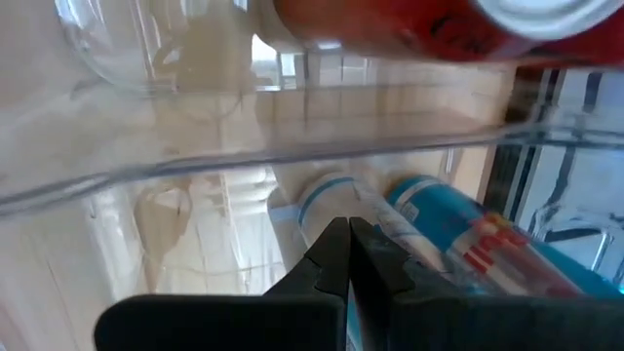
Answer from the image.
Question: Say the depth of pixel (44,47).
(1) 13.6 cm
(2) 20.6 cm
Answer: (1)

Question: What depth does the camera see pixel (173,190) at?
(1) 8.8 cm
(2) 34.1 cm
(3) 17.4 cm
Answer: (3)

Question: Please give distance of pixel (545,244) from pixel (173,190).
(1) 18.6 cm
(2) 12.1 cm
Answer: (1)

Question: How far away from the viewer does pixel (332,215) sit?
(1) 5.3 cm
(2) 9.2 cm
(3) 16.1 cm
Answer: (3)

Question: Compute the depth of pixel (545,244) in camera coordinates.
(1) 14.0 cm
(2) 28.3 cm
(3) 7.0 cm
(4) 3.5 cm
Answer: (1)

